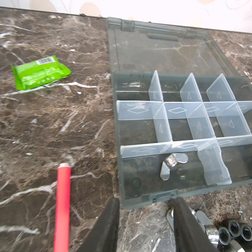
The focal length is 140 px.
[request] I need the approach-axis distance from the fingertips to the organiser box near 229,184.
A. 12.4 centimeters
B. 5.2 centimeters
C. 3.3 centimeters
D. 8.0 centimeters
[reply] D
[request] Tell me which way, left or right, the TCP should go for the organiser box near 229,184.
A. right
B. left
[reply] A
